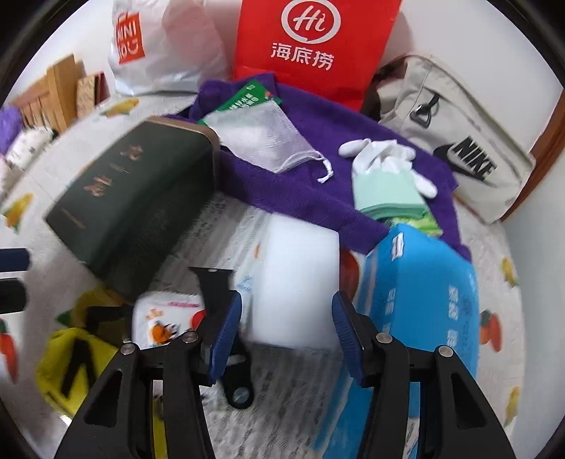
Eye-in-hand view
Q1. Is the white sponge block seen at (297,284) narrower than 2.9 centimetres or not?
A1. Nope.

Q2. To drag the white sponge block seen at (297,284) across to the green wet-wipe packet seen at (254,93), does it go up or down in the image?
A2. Up.

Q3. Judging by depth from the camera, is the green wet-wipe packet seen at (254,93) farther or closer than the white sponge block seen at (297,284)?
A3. Farther.

